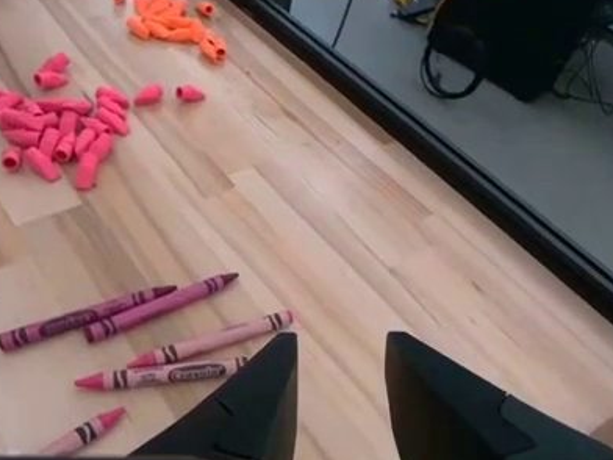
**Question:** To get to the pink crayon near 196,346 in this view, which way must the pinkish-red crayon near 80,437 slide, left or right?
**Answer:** right

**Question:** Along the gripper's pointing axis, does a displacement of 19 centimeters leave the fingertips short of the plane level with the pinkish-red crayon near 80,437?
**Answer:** no

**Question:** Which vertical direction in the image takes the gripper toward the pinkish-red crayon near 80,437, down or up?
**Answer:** down

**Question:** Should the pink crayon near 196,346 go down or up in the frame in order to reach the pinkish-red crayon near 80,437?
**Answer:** down

